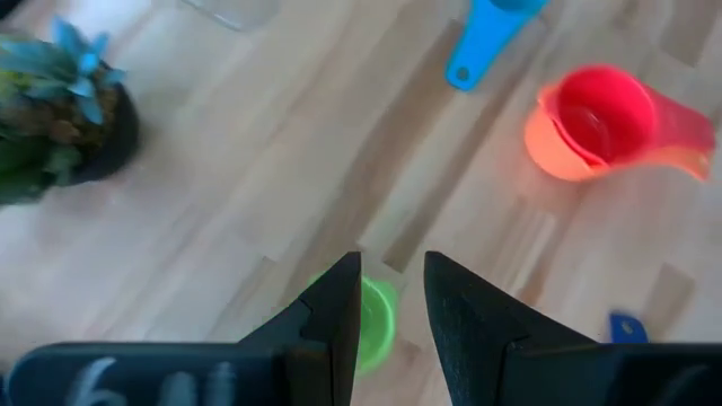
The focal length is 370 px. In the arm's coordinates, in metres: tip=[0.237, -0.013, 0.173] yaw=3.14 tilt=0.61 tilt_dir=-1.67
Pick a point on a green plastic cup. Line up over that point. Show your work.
Green plastic cup: at (375, 324)
Going straight down, the gripper lands at: (361, 290)
Gap right in the image: about 0.008 m
Gap up in the image: about -0.024 m
Image right, in the arm's axes = (cos(yaw), sin(yaw)) = (cos(3.14), sin(3.14)) = (-1.000, 0.002)
Image up, in the arm's axes = (-sin(yaw), cos(yaw)) = (-0.002, -1.000)
Move = gap right * image right + gap up * image up = 0.008 * (-1.000, 0.002) + (-0.024) * (-0.002, -1.000) = (-0.008, 0.024) m
Goal = tip + move = (0.237, -0.013) + (-0.008, 0.024) = (0.229, 0.011) m
Length of the move = sqrt((-0.008)^2 + 0.024^2) = 0.025 m
Lined up to begin with (within 0.02 m)? 0.025 >= 0.02, so no
